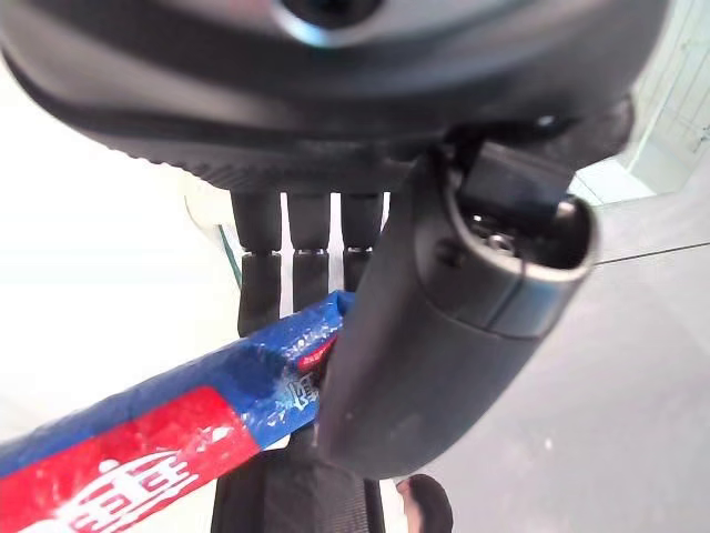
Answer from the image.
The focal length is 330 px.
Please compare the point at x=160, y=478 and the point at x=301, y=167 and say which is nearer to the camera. the point at x=301, y=167
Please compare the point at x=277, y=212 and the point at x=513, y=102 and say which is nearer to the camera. the point at x=513, y=102
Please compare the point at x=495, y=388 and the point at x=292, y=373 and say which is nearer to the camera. the point at x=495, y=388
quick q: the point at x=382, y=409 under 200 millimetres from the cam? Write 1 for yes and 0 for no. 1
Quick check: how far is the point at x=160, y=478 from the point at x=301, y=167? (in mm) roughly 99 millimetres
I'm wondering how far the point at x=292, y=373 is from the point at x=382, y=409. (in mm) roughly 49 millimetres
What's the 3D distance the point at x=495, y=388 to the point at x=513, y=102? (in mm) roughly 48 millimetres
